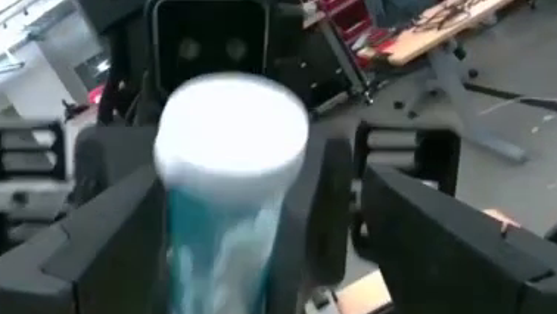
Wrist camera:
Q1. The gripper needs to line up with the bottle at <232, 140>; what side-to-side move does that take?
A1. 8 millimetres to the left.

Q2. wrist view, fingers at the bottle at <232, 140>, up or down?
A2. Up.

